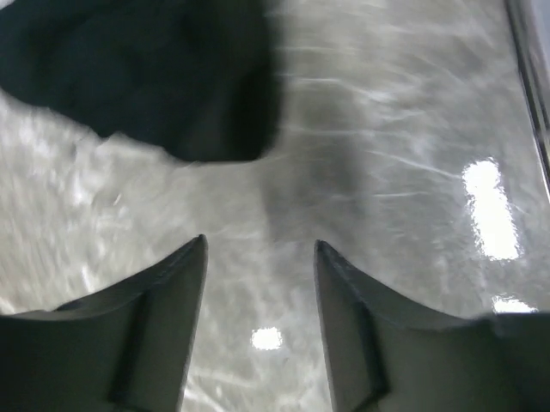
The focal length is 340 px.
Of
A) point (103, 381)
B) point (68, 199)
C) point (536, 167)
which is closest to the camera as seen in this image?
point (103, 381)

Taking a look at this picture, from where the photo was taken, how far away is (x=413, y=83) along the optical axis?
0.571 feet

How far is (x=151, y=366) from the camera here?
0.285ft

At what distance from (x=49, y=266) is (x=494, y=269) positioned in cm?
32.4

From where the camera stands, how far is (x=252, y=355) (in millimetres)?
227

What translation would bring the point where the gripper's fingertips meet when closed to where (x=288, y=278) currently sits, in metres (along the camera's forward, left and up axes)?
(0.062, -0.015, -0.026)

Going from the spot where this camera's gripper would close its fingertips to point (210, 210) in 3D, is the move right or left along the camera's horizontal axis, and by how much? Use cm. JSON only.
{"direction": "left", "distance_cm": 3.6}

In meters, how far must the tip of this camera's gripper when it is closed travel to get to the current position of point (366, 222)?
0.07

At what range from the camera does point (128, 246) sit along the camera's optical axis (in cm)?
25.0

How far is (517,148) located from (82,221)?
0.954 ft

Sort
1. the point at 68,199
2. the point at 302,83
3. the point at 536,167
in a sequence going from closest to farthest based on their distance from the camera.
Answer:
the point at 536,167, the point at 302,83, the point at 68,199

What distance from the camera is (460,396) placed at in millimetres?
41

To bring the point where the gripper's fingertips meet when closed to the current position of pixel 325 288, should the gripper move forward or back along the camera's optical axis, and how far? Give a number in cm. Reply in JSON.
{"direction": "back", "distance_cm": 2.4}

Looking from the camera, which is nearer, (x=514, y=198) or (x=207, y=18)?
(x=514, y=198)

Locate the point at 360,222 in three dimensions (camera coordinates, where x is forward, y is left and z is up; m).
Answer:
(0.192, -0.049, -0.008)

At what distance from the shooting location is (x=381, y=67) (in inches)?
7.02

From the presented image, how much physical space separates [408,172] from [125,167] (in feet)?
0.63

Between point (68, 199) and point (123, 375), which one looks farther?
point (68, 199)

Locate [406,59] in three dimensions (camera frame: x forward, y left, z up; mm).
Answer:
(174, -69, 77)

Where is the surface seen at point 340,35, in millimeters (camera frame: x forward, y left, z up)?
(183, -37, 95)

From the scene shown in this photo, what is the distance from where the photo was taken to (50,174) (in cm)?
26.8

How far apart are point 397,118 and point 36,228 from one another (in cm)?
29.2

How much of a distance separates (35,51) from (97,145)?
0.07 m

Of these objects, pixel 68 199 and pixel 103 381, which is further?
pixel 68 199

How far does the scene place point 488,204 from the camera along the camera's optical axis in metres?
0.17

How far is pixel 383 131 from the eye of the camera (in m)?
0.18
